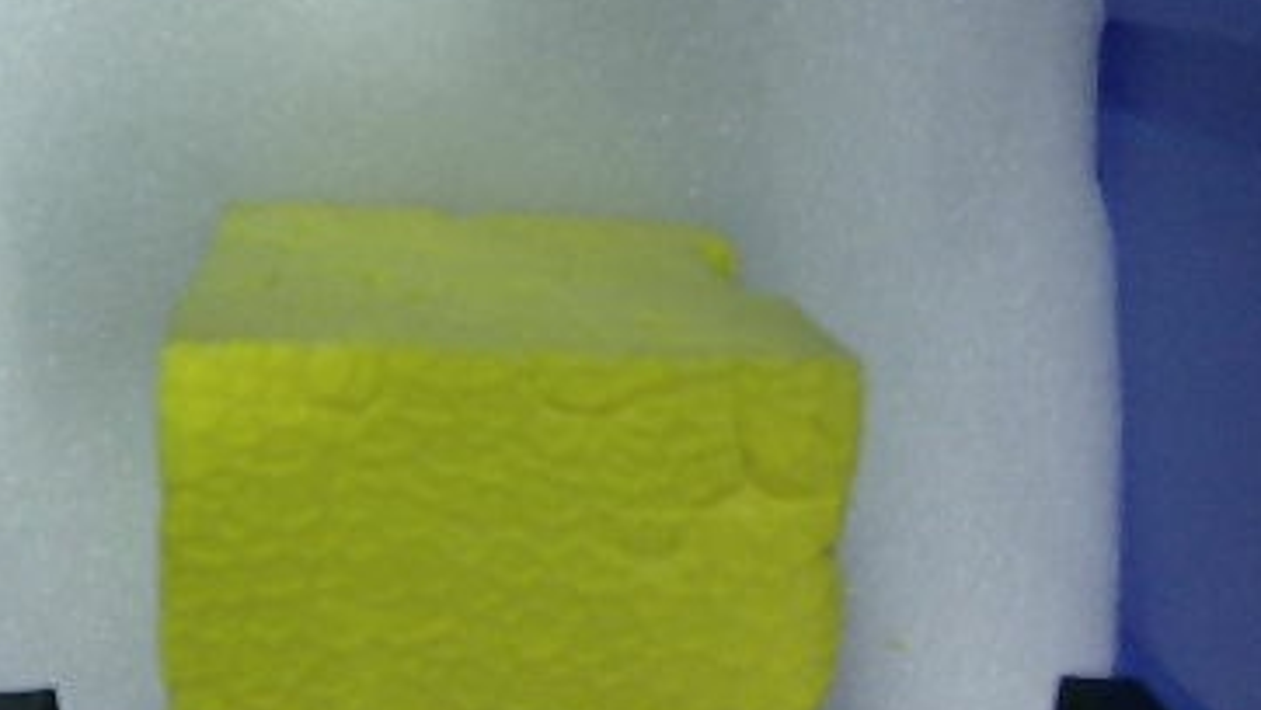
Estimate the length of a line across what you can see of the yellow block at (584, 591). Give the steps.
Actual size: about 5.7 cm
Edges: (165, 591), (837, 591)
Size in the image = 837 - 165 = 672 px
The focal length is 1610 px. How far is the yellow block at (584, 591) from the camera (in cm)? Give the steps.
Distance from the camera = focal length * actual size / size in the image = 1610 * 5.7 / 672 = 13.7 cm
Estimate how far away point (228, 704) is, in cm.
13.8
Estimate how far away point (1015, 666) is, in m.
0.207
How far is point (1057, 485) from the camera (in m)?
0.204
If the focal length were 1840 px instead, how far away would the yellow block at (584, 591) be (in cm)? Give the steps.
Distance from the camera = focal length * actual size / size in the image = 1840 * 5.7 / 672 = 15.6 cm
